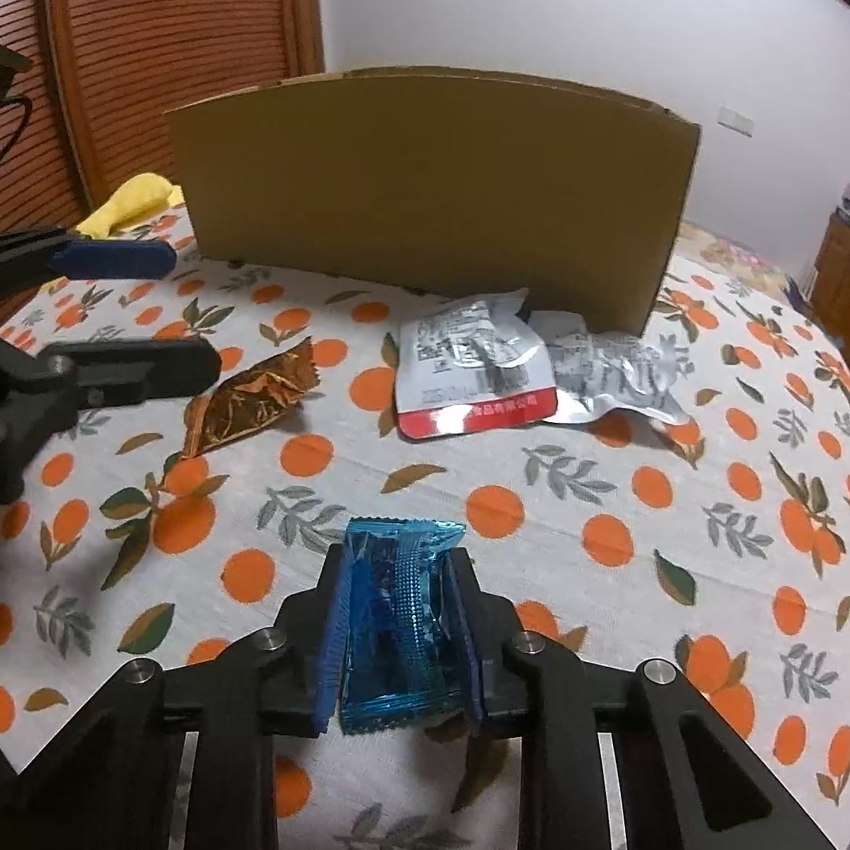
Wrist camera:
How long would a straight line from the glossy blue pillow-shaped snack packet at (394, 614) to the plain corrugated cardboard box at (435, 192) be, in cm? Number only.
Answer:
18.2
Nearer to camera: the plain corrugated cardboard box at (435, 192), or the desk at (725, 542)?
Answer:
desk
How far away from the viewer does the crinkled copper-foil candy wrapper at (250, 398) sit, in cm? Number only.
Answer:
16.7
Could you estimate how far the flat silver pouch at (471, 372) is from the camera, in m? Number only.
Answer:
0.173
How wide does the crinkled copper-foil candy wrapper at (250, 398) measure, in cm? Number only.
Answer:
2.5
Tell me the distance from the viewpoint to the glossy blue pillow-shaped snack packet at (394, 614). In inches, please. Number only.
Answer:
4.2
